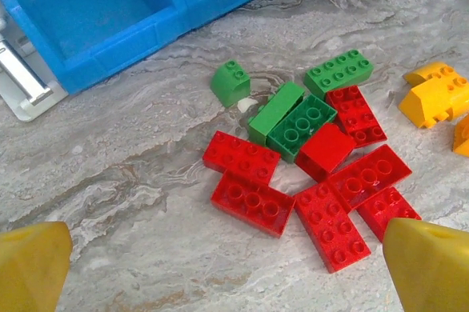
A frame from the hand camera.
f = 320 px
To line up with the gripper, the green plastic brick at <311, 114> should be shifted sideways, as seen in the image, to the left.
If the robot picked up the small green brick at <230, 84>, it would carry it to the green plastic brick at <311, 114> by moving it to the right in the frame.
